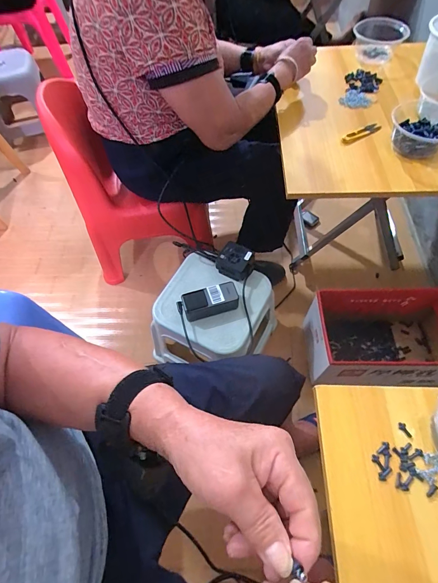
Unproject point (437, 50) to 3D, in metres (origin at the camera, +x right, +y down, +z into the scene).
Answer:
(0.510, -0.563, 0.779)

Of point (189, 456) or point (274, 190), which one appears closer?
point (189, 456)

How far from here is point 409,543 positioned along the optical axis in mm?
354

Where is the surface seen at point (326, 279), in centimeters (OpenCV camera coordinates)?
(38.4, -4.3, 116.1)

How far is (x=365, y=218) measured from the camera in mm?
1194

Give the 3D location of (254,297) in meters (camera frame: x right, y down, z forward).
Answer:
(0.089, 0.015, 0.809)

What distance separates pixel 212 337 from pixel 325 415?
38.3cm

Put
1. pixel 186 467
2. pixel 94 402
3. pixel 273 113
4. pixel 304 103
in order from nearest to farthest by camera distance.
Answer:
pixel 186 467 → pixel 94 402 → pixel 273 113 → pixel 304 103

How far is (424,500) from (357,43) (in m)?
1.120

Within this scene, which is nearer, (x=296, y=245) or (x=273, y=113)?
(x=273, y=113)

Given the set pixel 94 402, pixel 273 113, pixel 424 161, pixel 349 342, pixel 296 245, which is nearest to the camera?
pixel 94 402

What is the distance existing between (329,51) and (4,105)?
5.950ft

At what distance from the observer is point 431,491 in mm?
382

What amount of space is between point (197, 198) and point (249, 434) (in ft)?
2.659

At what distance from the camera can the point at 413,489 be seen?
38.5 centimetres

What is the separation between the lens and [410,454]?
40.5 cm

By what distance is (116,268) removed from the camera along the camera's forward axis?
115.9 centimetres

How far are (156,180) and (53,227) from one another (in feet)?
2.479

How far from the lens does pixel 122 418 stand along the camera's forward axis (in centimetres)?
26.2

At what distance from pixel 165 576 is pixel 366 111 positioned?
99.3 centimetres

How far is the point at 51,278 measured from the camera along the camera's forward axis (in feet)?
4.076

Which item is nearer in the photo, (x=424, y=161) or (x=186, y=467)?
(x=186, y=467)

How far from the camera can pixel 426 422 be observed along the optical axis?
417 mm
